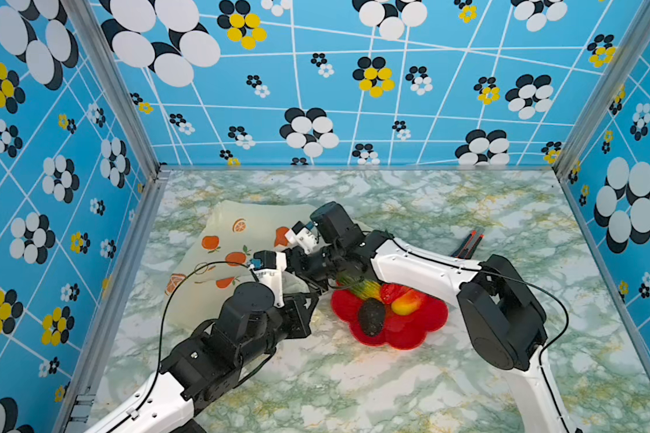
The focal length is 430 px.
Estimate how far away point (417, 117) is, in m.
1.133
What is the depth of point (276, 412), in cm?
82.4
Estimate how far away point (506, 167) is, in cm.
126.7
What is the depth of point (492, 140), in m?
1.208
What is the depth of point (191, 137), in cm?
118.7
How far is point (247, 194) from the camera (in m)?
1.172
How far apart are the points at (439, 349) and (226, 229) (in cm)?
54.7
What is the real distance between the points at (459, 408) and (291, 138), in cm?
77.5
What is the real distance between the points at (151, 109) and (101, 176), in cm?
22.0
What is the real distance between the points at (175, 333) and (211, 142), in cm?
53.6
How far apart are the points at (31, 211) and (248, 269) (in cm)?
44.6
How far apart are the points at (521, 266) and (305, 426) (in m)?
0.622
